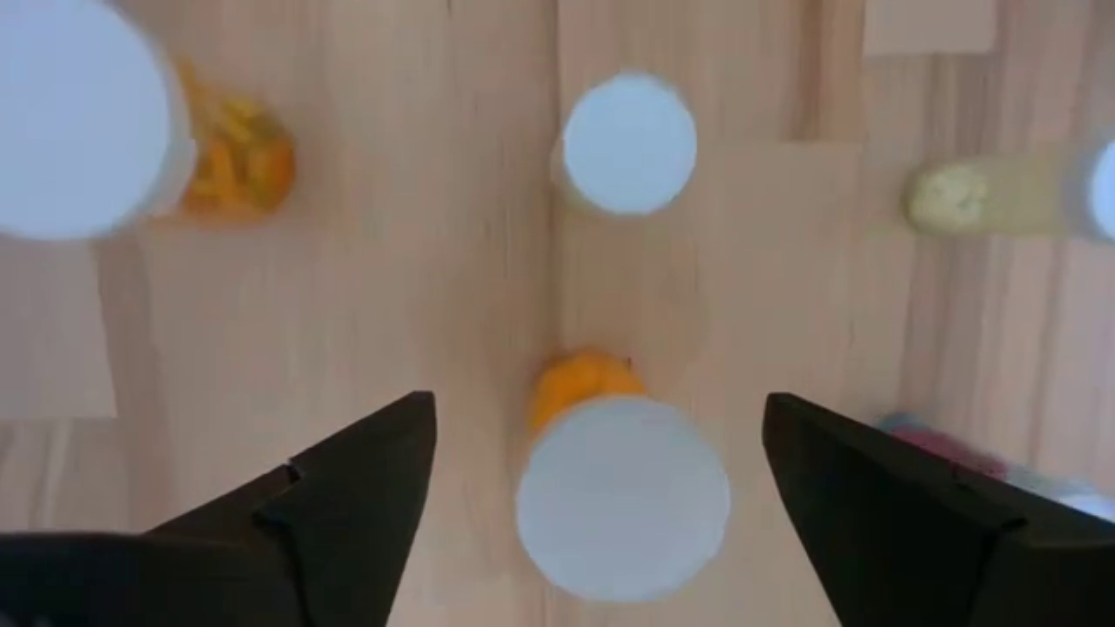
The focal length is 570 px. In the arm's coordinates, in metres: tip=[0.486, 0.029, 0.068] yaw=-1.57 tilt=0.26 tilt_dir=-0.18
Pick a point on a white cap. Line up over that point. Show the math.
White cap: at (622, 497)
Where the gripper would land: (609, 410)
Gap right in the image: about 0.003 m
Gap up in the image: about -0.018 m
Image right, in the arm's axes = (cos(yaw), sin(yaw)) = (cos(-1.57), sin(-1.57)) = (0.001, -1.000)
Image up, in the arm's axes = (-sin(yaw), cos(yaw)) = (1.000, 0.001)
Move = gap right * image right + gap up * image up = 0.003 * (0.001, -1.000) + (-0.018) * (1.000, 0.001) = (-0.018, -0.003) m
New position = tip + move = (0.486, 0.029) + (-0.018, -0.003) = (0.468, 0.026) m
Length of the move = sqrt((-0.018)^2 + (-0.003)^2) = 0.018 m
Lined up before moving (within 0.02 m)? 0.018 < 0.02, so yes
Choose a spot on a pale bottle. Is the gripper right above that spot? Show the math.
Pale bottle: at (985, 192)
Where the gripper would land: (609, 410)
Gap right in the image: about 0.110 m
Gap up in the image: about 0.048 m
Image right, in the arm's axes = (cos(yaw), sin(yaw)) = (cos(-1.57), sin(-1.57)) = (0.001, -1.000)
Image up, in the arm's axes = (-sin(yaw), cos(yaw)) = (1.000, 0.001)
Move = gap right * image right + gap up * image up = 0.110 * (0.001, -1.000) + 0.048 * (1.000, 0.001) = (0.048, -0.110) m
New position = tip + move = (0.486, 0.029) + (0.048, -0.110) = (0.534, -0.081) m
Length of the move = sqrt(0.048^2 + (-0.110)^2) = 0.120 m
Lined up (within 0.02 m)? 0.120 >= 0.02, so no
